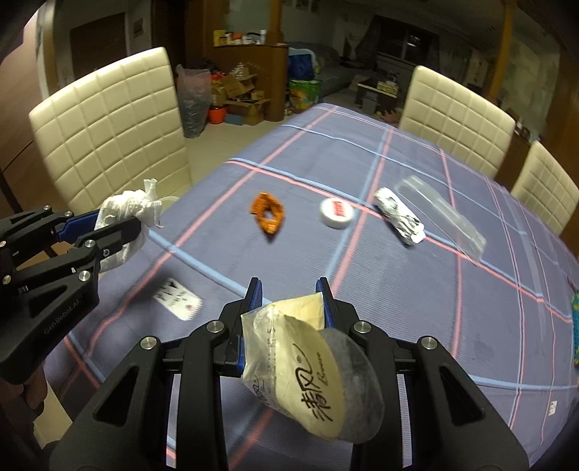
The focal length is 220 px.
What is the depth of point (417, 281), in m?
0.209
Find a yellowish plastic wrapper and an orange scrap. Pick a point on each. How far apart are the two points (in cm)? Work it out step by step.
Yellowish plastic wrapper: pixel (306, 370), depth ≈ 5.7 cm
Orange scrap: pixel (264, 203), depth ≈ 24.3 cm
Gap in the image plane ≈ 7.9 cm
Depth gap = 24.3 - 5.7 = 18.6 cm
Straight-line distance = √(gap in the image plane² + depth gap²) = √(7.9² + 18.6²) = 20.2 cm
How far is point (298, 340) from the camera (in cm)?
6.3
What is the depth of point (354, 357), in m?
0.060
